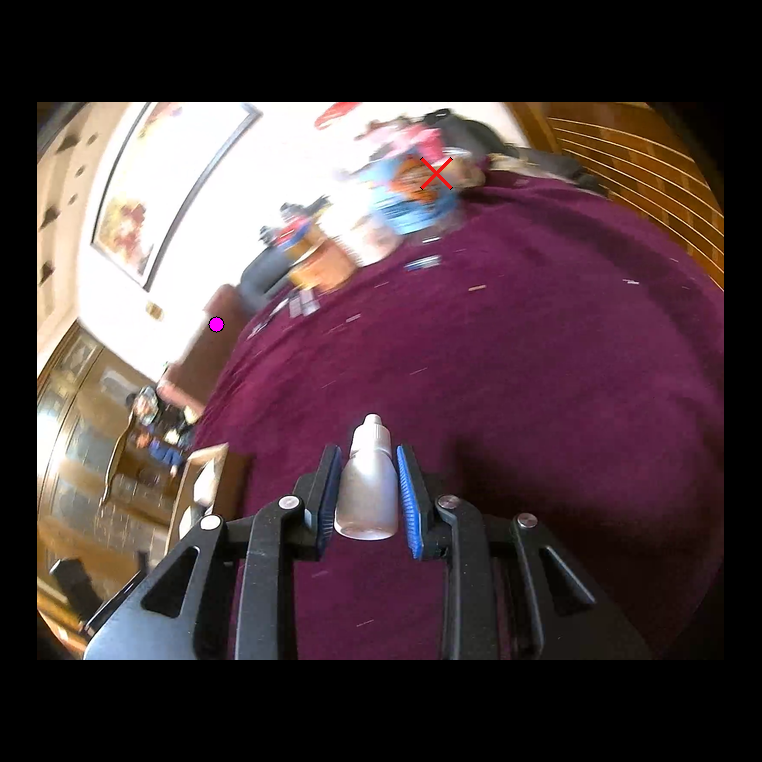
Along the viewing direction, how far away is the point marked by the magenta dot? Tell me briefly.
Maybe 149.1 cm.
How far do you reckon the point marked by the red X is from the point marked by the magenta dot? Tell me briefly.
Approximately 164.9 cm.
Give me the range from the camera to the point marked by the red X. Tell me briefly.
About 23.6 cm.
